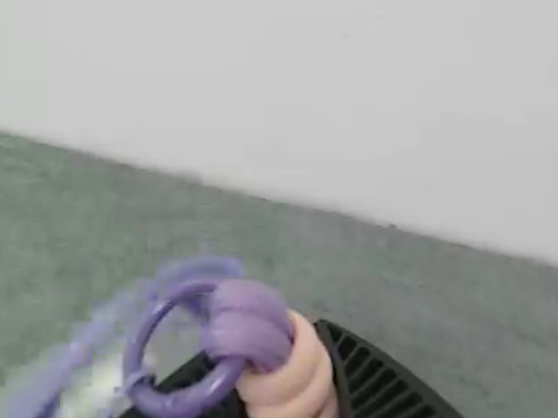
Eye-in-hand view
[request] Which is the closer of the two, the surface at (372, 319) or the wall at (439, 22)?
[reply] the wall at (439, 22)
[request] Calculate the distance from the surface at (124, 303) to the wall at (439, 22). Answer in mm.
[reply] 224 mm
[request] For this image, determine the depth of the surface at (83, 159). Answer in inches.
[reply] 15.6 in
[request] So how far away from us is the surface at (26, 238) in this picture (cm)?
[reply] 35.4 cm
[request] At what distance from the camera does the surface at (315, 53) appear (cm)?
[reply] 33.5 cm
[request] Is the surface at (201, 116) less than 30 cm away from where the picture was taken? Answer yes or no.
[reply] no
